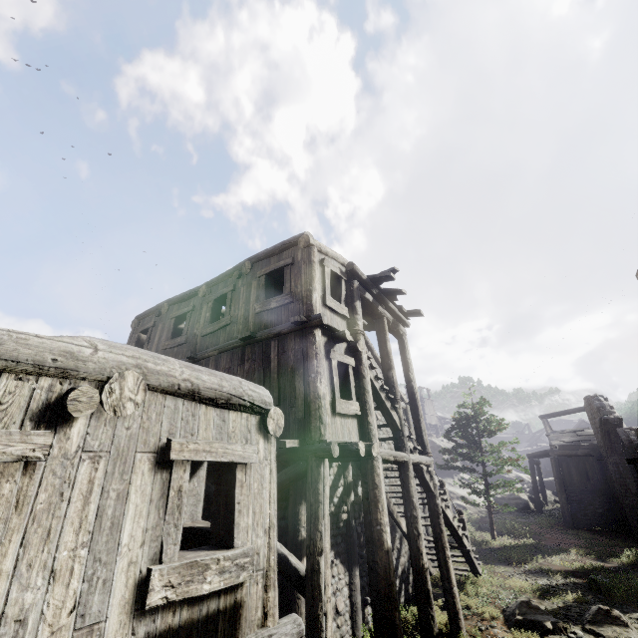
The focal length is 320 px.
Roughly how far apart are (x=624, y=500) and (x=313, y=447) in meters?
24.5

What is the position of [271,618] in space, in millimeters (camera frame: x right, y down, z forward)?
(-575, 3637, 3873)

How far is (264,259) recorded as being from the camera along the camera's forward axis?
32.1 feet

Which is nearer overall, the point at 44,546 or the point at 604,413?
the point at 44,546

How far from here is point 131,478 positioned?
9.95ft

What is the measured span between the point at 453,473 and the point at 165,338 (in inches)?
1352

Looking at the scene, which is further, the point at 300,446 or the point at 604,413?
the point at 604,413

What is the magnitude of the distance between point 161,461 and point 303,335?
4.65 m

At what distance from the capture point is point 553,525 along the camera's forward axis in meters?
22.4

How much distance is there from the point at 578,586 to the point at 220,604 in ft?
54.0

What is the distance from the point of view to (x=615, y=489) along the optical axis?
2084 centimetres

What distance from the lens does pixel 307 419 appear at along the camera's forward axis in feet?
22.2

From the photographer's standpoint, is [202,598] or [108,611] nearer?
[108,611]

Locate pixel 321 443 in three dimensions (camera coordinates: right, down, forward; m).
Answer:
(0.05, 2.46, 6.31)

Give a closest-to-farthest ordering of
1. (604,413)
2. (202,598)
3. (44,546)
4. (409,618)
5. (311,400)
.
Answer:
(44,546) → (202,598) → (311,400) → (409,618) → (604,413)

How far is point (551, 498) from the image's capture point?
3172 centimetres

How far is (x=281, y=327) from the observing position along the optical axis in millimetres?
8039

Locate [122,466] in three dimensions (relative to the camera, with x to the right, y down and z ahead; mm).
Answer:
(-1850, 1382, 2998)

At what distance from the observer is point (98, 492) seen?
9.14ft

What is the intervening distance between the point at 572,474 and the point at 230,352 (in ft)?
90.1

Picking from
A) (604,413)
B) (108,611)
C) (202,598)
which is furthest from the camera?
(604,413)

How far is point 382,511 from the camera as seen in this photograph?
7.32 meters

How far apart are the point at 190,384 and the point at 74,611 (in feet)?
6.63
